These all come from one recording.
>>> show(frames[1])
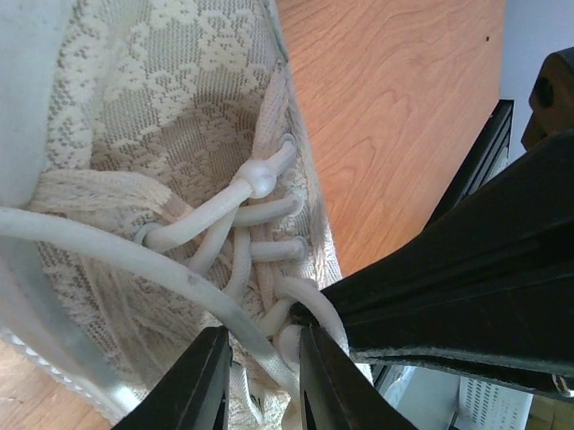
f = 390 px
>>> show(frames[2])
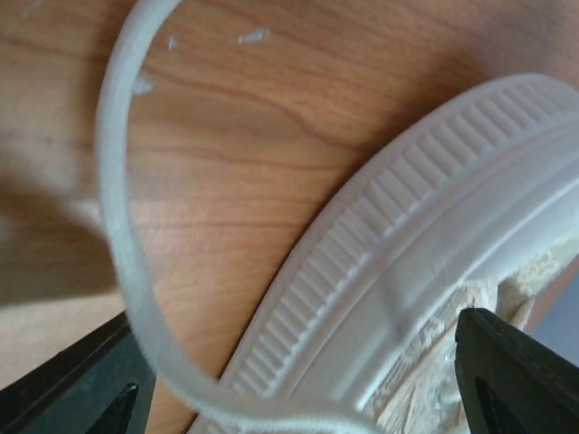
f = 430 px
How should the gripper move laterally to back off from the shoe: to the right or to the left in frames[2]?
left
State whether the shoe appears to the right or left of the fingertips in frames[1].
left
